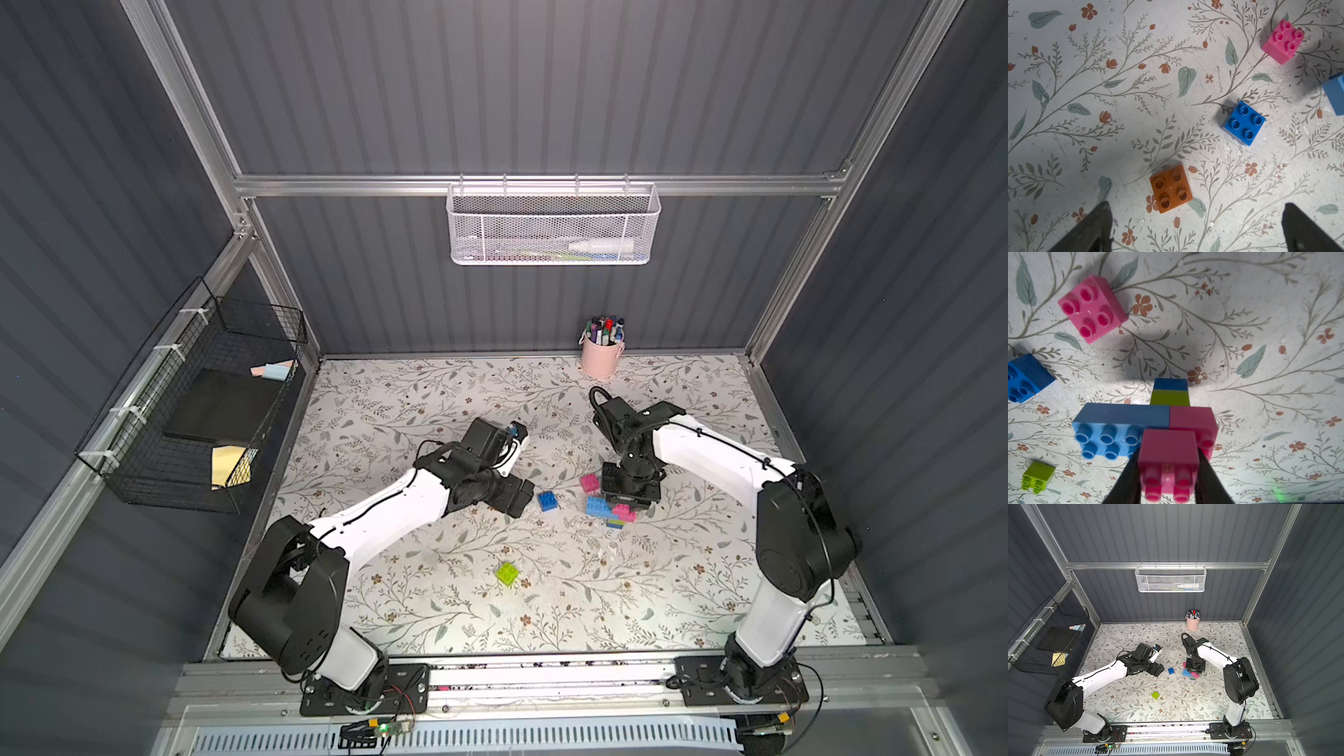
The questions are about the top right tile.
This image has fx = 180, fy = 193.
TCP vertical move in camera frame for the loose pink brick at column 1282, row 41: up
axial distance tip to the loose orange brick at column 1170, row 188 (centimeters): 5.4
the loose orange brick at column 1170, row 188 L-R distance from jaws (centimeters): left by 2.9
remaining gripper advance to the loose pink brick at column 1282, row 41 (centimeters): 14.4
lateral correction for the loose pink brick at column 1282, row 41: right
